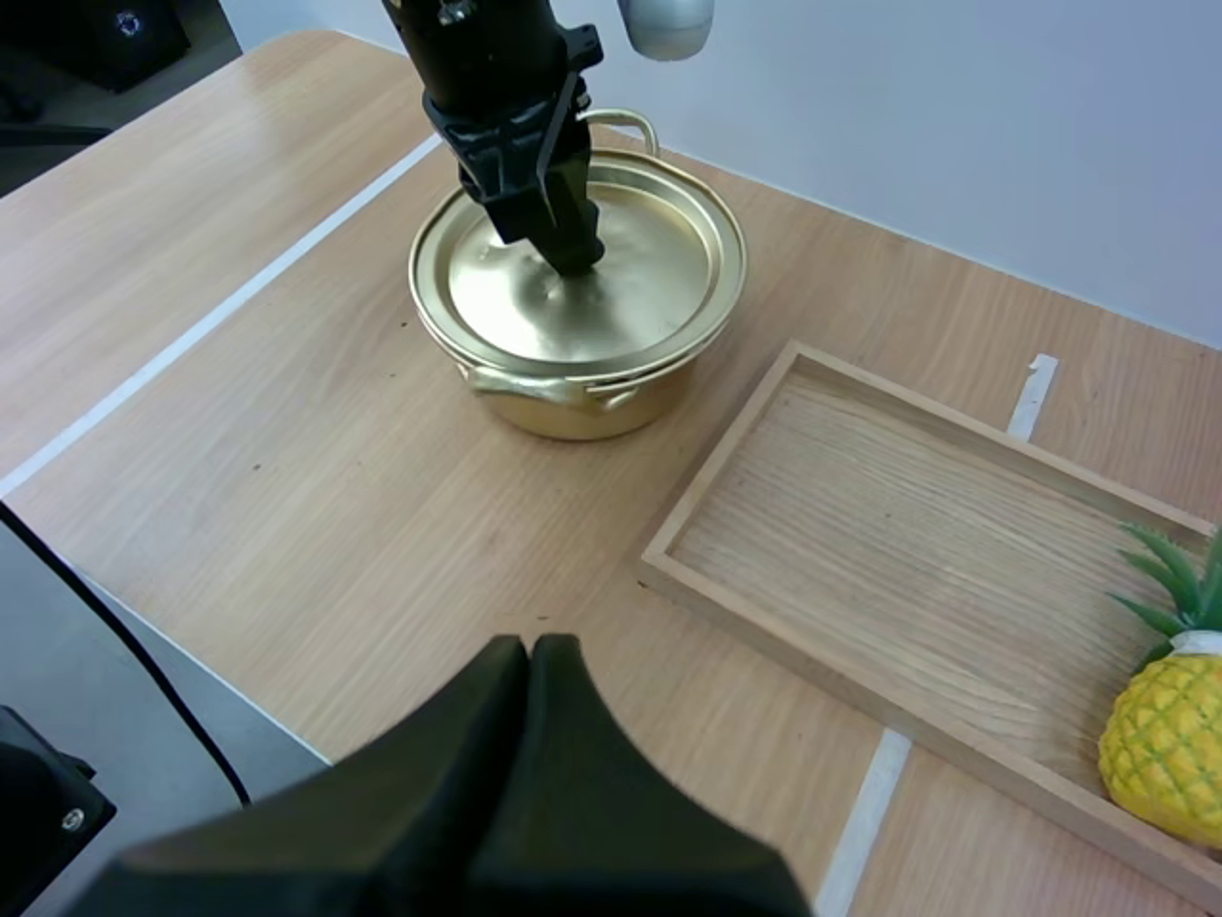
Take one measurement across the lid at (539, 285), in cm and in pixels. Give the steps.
True span ≈ 16.7 cm
Edge pixels: (422, 319), (738, 228)
Span in pixels = √((738 - 422)² + (319 - 228)²) = 329 px
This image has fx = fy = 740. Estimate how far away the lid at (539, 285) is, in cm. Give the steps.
Depth = focal length × true span / span in pixels = 740 × 16.7 / 329 = 37.6 cm
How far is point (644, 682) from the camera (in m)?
0.329
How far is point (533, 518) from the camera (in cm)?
37.6
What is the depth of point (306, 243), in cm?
49.2
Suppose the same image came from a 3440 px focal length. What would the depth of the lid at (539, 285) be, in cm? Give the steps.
Depth = focal length × true span / span in pixels = 3440 × 16.7 / 329 = 174.6 cm
